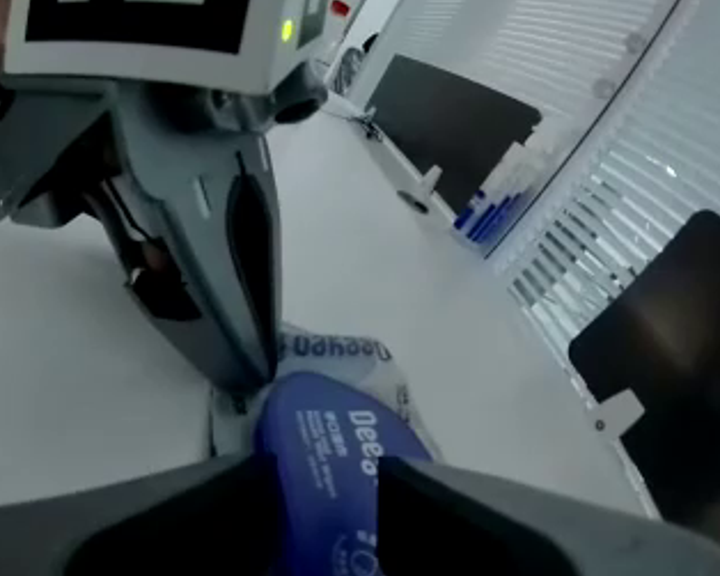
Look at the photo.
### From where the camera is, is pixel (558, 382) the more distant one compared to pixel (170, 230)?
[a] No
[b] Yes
[b]

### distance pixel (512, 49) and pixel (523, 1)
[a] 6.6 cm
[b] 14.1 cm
[b]

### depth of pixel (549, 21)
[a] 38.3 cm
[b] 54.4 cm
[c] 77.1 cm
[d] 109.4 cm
[b]

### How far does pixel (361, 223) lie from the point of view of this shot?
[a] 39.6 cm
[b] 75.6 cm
[a]

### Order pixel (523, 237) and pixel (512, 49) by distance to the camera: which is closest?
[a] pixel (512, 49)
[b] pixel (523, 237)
[b]

